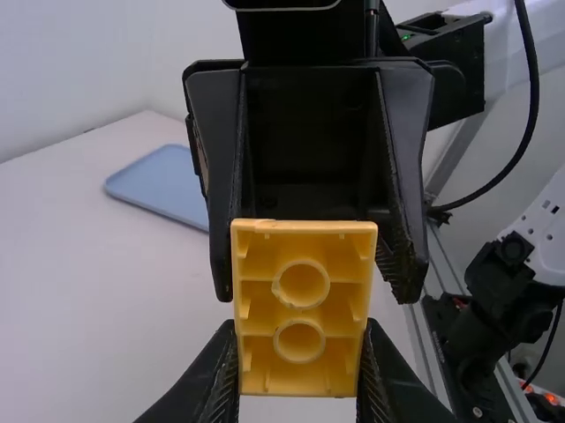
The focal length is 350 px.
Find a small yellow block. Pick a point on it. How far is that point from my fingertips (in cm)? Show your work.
Where the fingertips would meet: pixel (291, 339), depth: about 9.5 cm
Small yellow block: pixel (303, 273), depth: about 8.3 cm
Ahead = object depth - fingertip depth = 8.3 - 9.5 = -1.2 cm
Right of the fingertips: about 0.3 cm
Down from the fingertips: about -2.0 cm
Total distance = sqrt(ahead^2 + right^2 + down^2) = sqrt((-1.2)^2 + 0.3^2 + (-2.0)^2) = 2.4 cm
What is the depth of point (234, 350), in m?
0.081
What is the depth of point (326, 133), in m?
0.143
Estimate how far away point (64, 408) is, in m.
0.282
